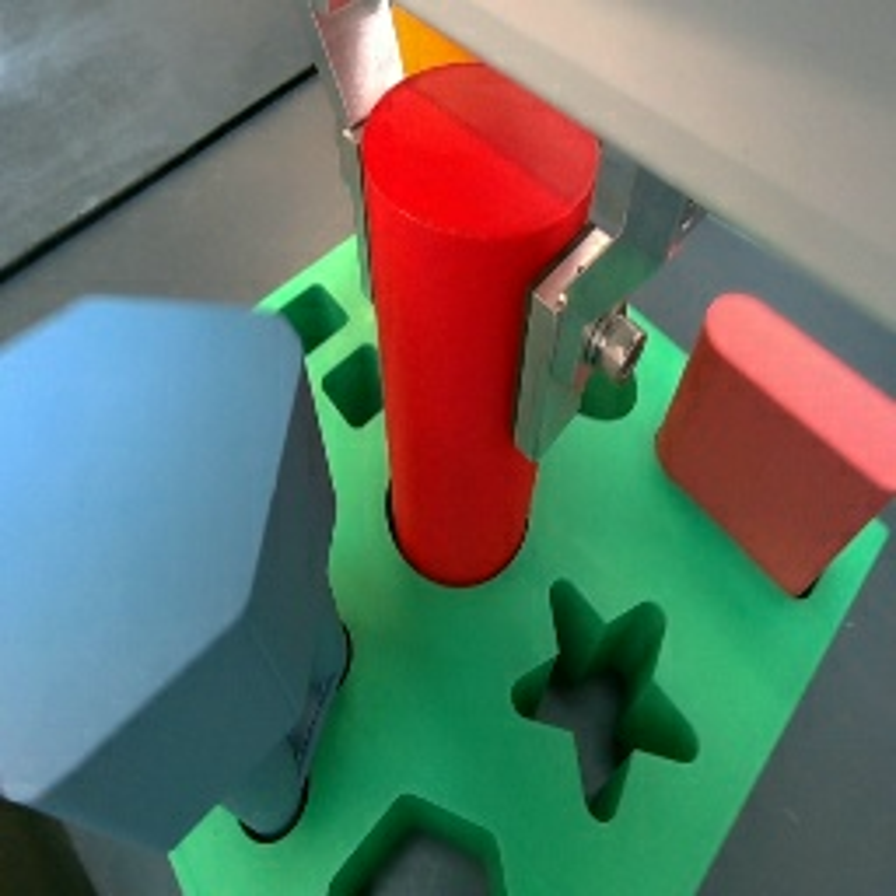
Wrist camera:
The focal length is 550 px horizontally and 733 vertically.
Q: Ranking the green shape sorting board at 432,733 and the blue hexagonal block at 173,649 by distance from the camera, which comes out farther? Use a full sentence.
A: Between the green shape sorting board at 432,733 and the blue hexagonal block at 173,649, the greater distance from the camera belongs to the green shape sorting board.
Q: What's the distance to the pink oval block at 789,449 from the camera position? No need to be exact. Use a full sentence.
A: The estimated depth of the pink oval block at 789,449 from the camera is 16 cm.
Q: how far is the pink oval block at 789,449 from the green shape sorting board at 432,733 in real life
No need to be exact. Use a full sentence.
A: Going straight from the green shape sorting board at 432,733 to the pink oval block at 789,449 covers 12 cm.
